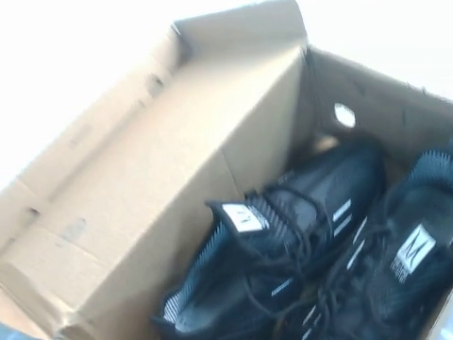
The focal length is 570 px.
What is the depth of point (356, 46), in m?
0.700
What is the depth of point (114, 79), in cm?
58.3
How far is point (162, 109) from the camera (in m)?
0.566
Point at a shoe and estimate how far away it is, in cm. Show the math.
Position in the image: (277, 239)
Endpoints: (208, 205), (305, 281)
Apparent span = √((305 − 208)² + (281 − 205)²) = 123 px
Actual span ≈ 10.3 cm
Distance from the camera = focal length × actual span ÷ apparent span = 570 × 10.3 ÷ 123 = 47.7 cm
